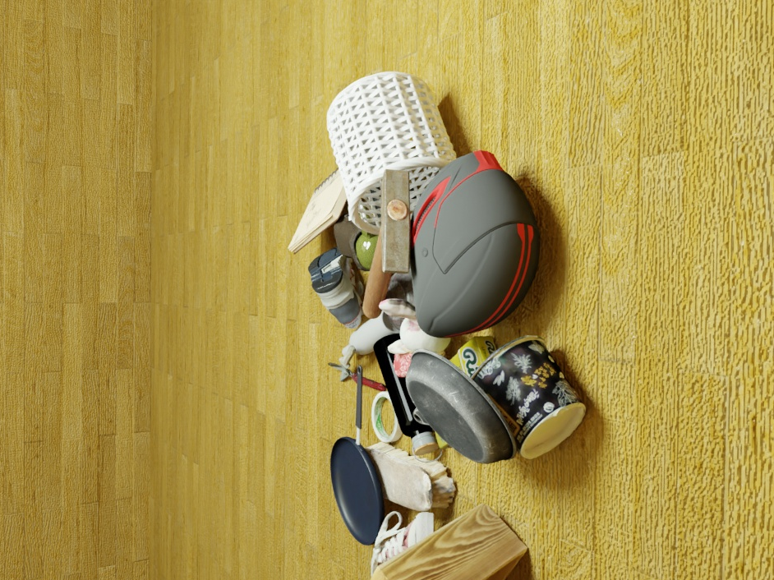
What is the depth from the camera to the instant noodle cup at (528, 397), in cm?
99.1
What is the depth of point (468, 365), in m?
1.15
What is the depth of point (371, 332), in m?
1.39
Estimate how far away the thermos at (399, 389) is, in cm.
128.9
